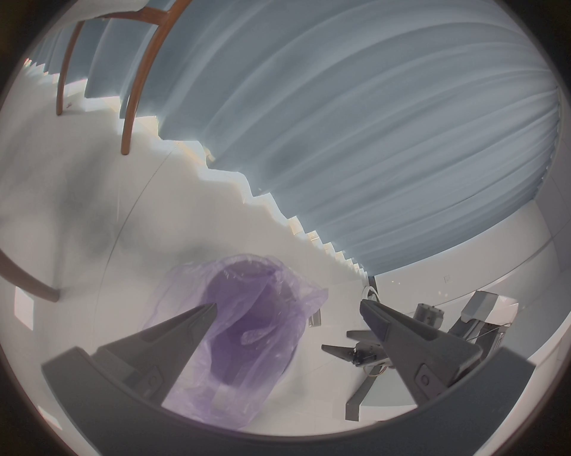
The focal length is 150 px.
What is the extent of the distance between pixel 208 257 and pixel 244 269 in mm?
250

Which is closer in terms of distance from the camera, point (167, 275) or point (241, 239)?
point (167, 275)

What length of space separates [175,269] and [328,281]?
865 mm

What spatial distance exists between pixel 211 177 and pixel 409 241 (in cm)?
138.4

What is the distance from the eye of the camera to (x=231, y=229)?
21.10 inches

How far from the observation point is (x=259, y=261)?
0.891 feet

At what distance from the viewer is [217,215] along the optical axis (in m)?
0.51

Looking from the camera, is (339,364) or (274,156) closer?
(274,156)

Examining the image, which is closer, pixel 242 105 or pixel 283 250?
pixel 242 105

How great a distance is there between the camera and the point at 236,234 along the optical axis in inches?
21.41

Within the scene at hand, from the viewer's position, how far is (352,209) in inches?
28.83

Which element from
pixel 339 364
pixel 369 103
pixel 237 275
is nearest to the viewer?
pixel 237 275

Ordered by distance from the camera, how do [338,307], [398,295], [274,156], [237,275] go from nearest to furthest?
1. [237,275]
2. [274,156]
3. [338,307]
4. [398,295]

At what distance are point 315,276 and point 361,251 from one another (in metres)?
0.52

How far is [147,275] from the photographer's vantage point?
278 millimetres

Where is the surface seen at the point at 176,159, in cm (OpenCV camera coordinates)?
(-38.2, -24.2, 43.9)

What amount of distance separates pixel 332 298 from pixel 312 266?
27.3 centimetres

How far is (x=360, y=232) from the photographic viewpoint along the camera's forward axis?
37.17 inches

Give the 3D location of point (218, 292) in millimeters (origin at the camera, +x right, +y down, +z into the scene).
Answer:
(-95, 90, 198)

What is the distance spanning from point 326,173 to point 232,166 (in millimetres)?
381

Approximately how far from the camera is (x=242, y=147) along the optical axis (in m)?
0.47

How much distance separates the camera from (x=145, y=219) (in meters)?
0.31

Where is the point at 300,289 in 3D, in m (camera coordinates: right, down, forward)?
(0.031, 0.126, 0.305)
